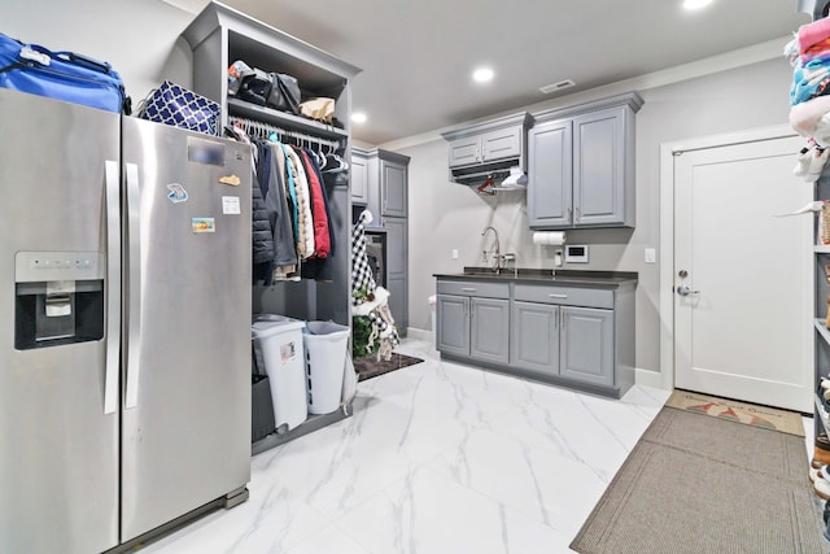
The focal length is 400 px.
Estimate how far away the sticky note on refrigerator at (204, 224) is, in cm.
170.0
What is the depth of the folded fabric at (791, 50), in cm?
144.3
